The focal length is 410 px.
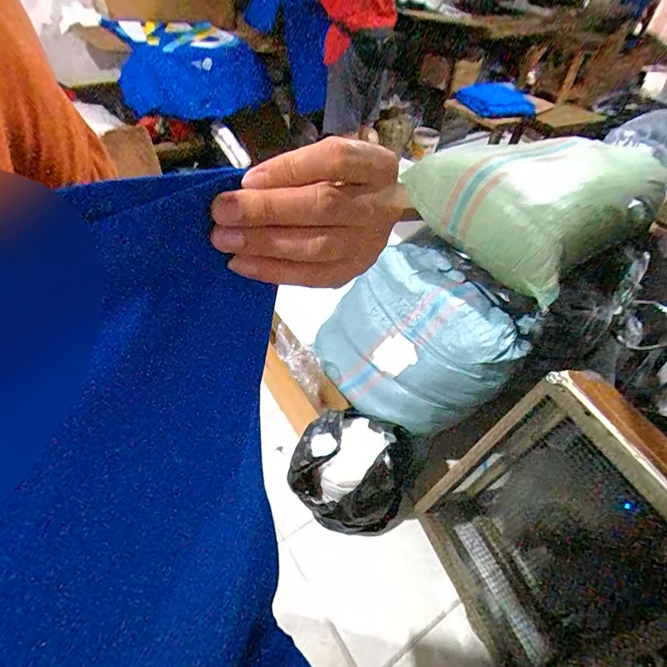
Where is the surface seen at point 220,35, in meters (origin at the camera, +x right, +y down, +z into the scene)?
(-0.550, -1.457, 2.022)

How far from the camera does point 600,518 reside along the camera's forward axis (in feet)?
3.419

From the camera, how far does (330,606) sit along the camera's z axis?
3.733 ft

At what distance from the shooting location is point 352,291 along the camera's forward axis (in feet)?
4.439

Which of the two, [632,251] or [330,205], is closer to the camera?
[330,205]

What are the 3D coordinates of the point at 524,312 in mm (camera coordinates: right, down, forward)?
(532, -59, 1153)

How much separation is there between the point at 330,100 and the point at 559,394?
1.954m

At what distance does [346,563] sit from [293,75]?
2.367m

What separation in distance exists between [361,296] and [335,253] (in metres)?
1.098

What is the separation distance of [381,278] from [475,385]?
412 millimetres

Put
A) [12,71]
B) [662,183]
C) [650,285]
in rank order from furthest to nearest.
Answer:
[650,285] → [662,183] → [12,71]

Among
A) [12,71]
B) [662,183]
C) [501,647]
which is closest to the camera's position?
[12,71]

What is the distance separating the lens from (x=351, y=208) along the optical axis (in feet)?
0.699

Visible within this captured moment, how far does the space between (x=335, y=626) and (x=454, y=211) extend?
1.216m

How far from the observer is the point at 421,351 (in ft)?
3.681

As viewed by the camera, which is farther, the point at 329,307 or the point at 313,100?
the point at 313,100

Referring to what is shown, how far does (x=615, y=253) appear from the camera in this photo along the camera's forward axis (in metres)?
1.147

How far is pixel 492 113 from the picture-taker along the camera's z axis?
2.046 metres

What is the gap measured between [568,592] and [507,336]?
66.6 cm

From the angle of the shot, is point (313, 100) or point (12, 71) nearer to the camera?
point (12, 71)

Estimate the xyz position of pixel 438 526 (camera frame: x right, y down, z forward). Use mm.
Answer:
(307, 565, 1210)

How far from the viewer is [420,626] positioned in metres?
1.087

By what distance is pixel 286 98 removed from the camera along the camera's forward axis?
244.6 cm
